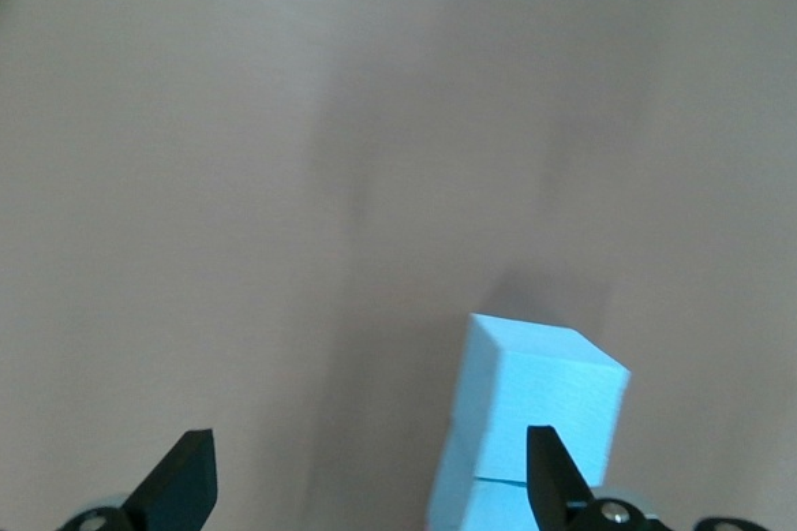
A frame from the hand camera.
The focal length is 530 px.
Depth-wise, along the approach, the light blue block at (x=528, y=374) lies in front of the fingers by 64 mm.
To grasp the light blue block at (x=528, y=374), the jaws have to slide right.
